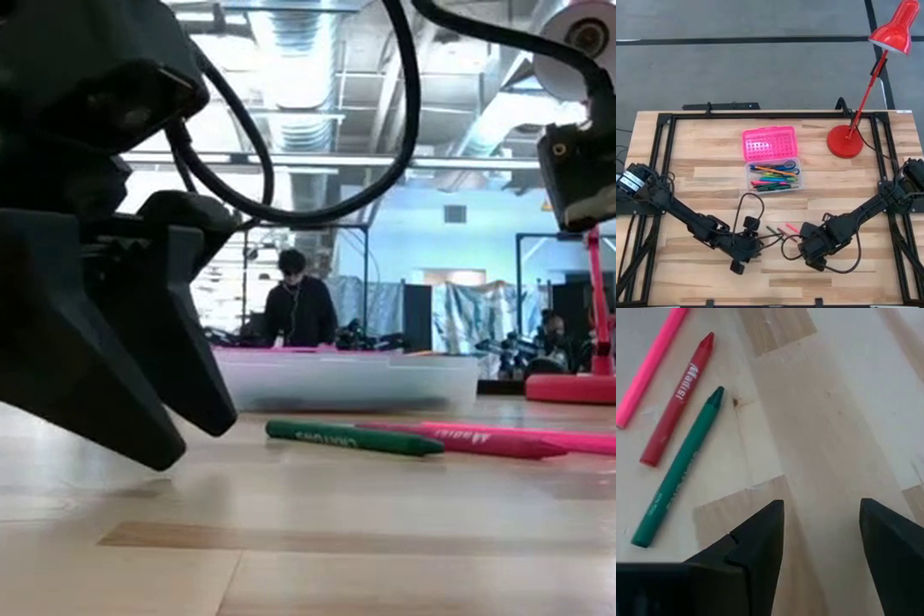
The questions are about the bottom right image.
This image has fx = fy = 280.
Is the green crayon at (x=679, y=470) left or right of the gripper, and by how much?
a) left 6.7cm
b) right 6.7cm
a) left 6.7cm
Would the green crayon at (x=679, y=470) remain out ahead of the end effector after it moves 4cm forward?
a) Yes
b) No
b) No
